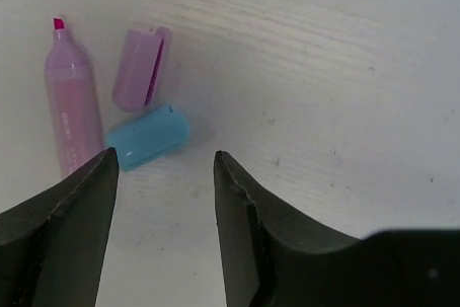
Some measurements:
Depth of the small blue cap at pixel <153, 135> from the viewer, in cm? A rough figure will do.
Looks like 21 centimeters.
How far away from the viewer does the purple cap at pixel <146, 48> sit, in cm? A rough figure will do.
Roughly 19 centimeters from the viewpoint.
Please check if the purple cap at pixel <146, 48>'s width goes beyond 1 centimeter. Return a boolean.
True
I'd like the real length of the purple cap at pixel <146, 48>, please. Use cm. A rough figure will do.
About 4 centimeters, I think.
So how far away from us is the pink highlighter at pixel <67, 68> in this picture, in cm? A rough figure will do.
The pink highlighter at pixel <67, 68> sits about 21 centimeters away.
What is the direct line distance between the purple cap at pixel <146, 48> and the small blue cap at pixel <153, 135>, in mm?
Somewhere around 45 millimeters.
